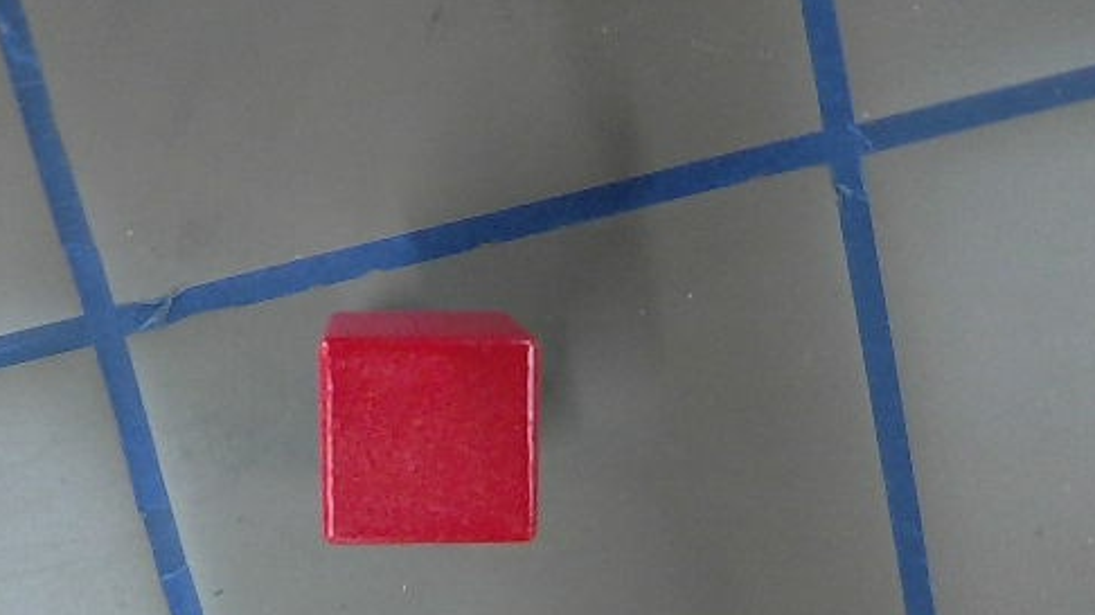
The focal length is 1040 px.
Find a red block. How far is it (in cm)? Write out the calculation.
Pixel: (426, 395)
Opposite edges: (323, 429), (535, 429)
Apparent size = 535 − 323 = 212 px
Real size ≈ 4.9 cm
Distance = focal length × real size / apparent size = 1040 × 4.9 / 212 = 24.0 cm
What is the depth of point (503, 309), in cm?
33.1
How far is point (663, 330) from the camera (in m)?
0.333
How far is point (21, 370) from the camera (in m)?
0.330
